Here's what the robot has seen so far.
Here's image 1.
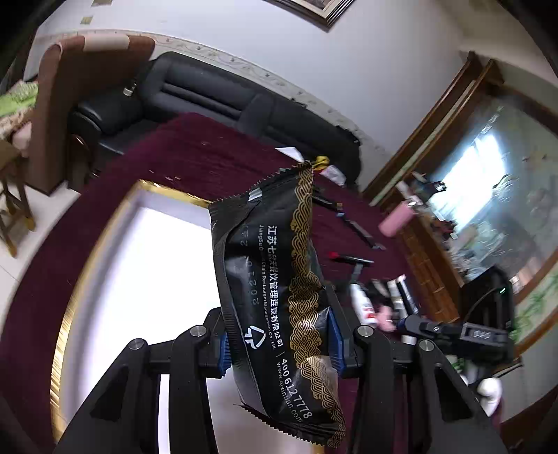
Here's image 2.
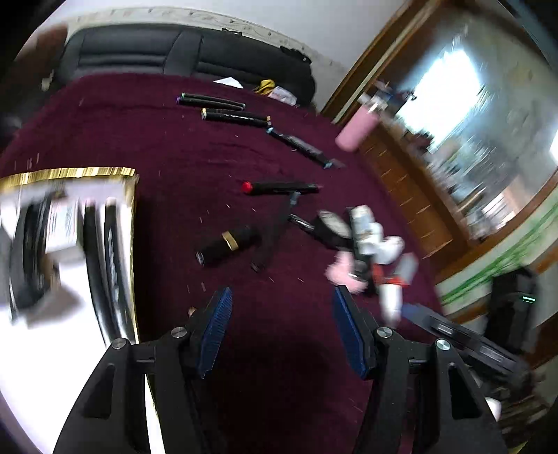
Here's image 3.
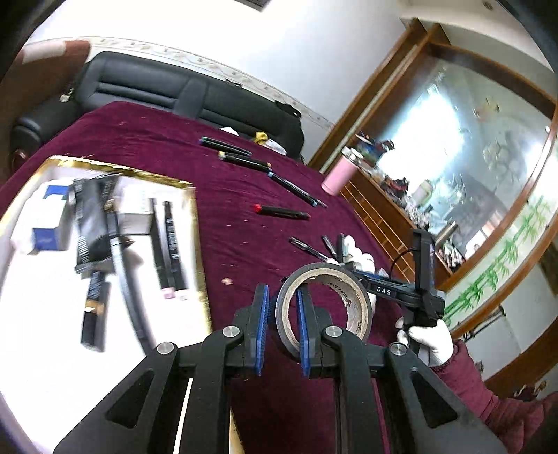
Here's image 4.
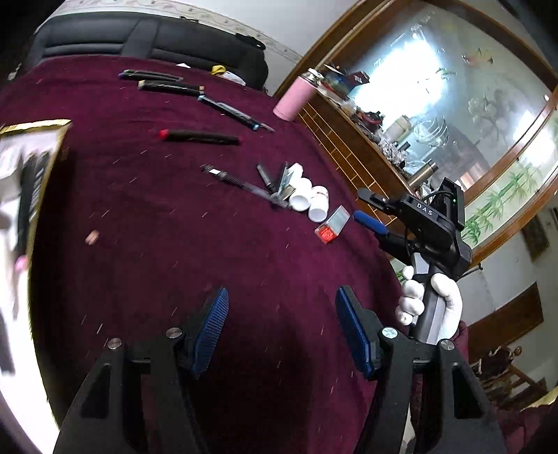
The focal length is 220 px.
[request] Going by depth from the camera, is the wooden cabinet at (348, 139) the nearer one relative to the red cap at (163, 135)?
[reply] no
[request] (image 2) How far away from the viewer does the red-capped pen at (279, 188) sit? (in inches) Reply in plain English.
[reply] It's 12.0 inches away.
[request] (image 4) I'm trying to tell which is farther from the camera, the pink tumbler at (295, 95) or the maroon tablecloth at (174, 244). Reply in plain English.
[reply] That's the pink tumbler.
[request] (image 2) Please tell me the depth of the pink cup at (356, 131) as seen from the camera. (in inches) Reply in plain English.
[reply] Roughly 20.5 inches.
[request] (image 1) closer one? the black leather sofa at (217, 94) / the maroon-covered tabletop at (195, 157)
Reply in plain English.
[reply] The closer one is the maroon-covered tabletop.
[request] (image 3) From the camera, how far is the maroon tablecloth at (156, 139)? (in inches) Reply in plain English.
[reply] Somewhere near 15.2 inches.
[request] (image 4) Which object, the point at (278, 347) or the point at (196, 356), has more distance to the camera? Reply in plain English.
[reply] The farther one is the point at (278, 347).
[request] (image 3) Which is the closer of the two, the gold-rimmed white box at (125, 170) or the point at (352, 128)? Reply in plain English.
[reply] The gold-rimmed white box at (125, 170) sits closer.
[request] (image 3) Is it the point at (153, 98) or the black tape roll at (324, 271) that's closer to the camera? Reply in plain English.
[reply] The black tape roll at (324, 271) is closest.
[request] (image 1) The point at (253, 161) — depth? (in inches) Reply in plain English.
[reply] Roughly 20.8 inches.
